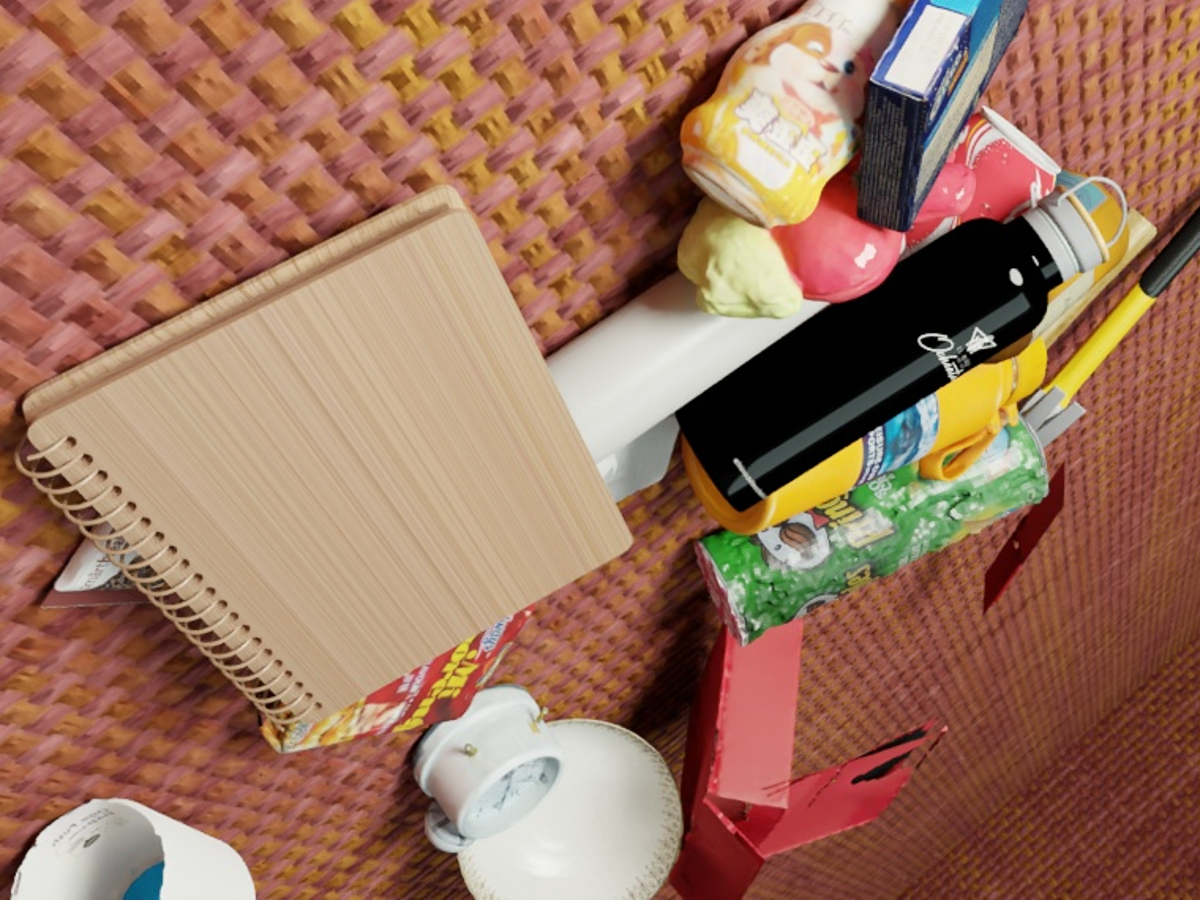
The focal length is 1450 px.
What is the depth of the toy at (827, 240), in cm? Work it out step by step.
Opposite edges: (677, 259), (973, 194)
Actual span across the line of sight ≈ 13.0 cm
Span in pixels = √((973 − 677)² + (259 − 194)²) = 303 px
Depth = focal length × actual span / span in pixels = 1450 × 13.0 / 303 = 62.2 cm
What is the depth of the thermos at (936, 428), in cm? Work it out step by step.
Opposite edges: (684, 472), (1044, 376)
Actual span across the line of sight ≈ 21.4 cm
Span in pixels = √((1044 − 684)² + (472 − 376)²) = 373 px
Depth = focal length × actual span / span in pixels = 1450 × 21.4 / 373 = 83.2 cm
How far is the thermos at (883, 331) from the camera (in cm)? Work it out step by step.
Opposite edges: (697, 488), (1124, 203)
Actual span across the line of sight ≈ 24.2 cm
Span in pixels = √((1124 − 697)² + (488 − 203)²) = 513 px
Depth = focal length × actual span / span in pixels = 1450 × 24.2 / 513 = 68.4 cm
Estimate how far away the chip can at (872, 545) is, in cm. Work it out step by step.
Opposite edges: (711, 596), (1036, 439)
Actual span across the line of sight ≈ 22.6 cm
Span in pixels = √((1036 − 711)² + (596 − 439)²) = 361 px
Depth = focal length × actual span / span in pixels = 1450 × 22.6 / 361 = 90.8 cm
